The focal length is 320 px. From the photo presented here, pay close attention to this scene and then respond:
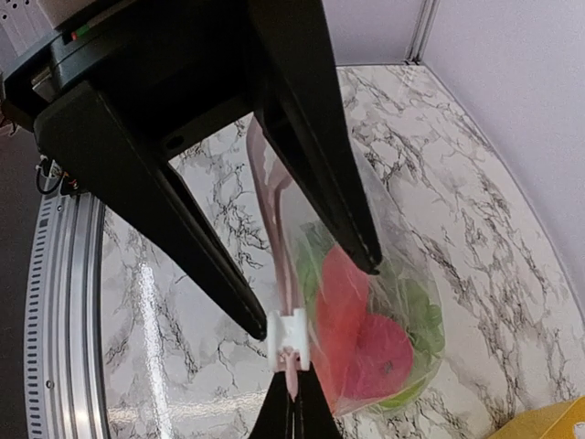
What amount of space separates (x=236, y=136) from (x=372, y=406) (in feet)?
1.454

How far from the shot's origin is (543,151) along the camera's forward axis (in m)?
0.423

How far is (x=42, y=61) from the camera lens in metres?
0.062

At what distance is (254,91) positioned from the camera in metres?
0.103

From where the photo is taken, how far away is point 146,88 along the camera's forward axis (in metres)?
0.076

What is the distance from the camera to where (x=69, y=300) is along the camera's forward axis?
35.4 cm

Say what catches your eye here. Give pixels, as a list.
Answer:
- white slider [291, 334]
- pink zipper [274, 210]

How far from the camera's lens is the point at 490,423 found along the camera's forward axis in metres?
0.279

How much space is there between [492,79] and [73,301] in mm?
823

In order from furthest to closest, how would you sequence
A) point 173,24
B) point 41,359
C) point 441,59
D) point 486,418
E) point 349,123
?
point 441,59, point 349,123, point 41,359, point 486,418, point 173,24

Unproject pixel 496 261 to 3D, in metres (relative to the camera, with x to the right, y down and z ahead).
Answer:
(0.319, 0.066, 0.399)

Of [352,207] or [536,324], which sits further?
[536,324]

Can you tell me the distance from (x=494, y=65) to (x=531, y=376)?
0.558 metres

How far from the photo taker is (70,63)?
5.8 cm

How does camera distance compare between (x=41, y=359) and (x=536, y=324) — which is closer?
(x=41, y=359)

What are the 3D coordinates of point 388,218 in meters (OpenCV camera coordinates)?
(0.147, 0.001, 0.434)

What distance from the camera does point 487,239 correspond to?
41.9cm

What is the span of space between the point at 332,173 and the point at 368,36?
2.451ft
